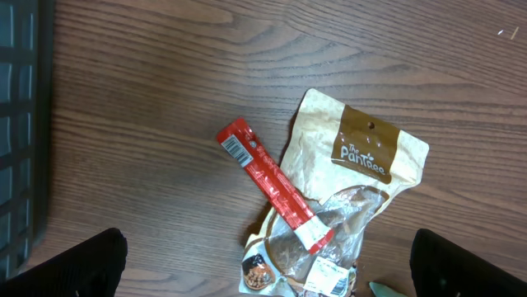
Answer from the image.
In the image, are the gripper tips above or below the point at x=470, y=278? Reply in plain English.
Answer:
The gripper tips appear above the point at x=470, y=278 in the image.
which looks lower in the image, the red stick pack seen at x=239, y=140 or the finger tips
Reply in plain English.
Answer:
The finger tips are lower in the image.
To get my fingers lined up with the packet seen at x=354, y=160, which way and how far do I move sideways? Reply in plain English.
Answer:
8.8 cm to the right to line up with the packet seen at x=354, y=160.
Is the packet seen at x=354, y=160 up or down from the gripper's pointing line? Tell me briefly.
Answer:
Shift down.
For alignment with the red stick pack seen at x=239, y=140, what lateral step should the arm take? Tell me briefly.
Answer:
Best guess: 2.5 cm to the left.
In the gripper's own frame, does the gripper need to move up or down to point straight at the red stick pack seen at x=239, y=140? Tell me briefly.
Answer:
The gripper should go down.
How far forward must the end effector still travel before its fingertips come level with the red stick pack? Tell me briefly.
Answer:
Looks like 17.0 cm.
